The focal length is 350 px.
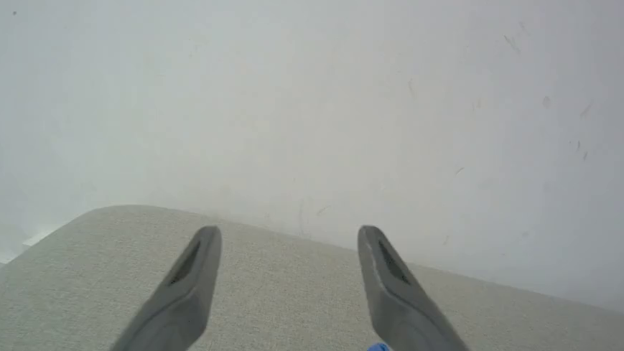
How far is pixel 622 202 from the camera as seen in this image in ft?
1.901

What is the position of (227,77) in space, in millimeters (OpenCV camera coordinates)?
(-134, -153, 556)

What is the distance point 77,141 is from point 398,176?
0.571 meters

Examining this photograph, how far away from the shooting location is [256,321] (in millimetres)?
317

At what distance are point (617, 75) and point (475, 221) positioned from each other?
0.955 ft

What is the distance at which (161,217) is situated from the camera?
1.589 feet

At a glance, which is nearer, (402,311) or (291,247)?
(402,311)

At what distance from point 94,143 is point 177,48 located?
24.4 centimetres

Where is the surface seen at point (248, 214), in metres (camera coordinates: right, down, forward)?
(-0.119, 0.074, 0.656)

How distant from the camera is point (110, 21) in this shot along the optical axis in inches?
21.00

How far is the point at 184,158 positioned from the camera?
0.621 m

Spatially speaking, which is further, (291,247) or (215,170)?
(215,170)

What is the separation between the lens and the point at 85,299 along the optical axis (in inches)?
12.01

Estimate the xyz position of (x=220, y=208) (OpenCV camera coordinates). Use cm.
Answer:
(-17.1, 6.2, 65.7)

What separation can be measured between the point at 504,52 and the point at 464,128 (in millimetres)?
118

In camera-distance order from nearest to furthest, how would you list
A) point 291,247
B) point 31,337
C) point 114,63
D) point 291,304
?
point 31,337, point 291,304, point 291,247, point 114,63

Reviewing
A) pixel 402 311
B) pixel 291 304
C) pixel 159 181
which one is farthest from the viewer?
pixel 159 181

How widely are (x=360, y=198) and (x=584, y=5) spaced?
1.355 ft

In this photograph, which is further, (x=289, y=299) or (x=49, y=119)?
(x=49, y=119)

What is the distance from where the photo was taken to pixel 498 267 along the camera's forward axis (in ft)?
2.123

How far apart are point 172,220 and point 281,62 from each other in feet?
0.920

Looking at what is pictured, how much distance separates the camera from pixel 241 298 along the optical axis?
1.133ft

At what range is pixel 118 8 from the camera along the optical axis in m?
0.525
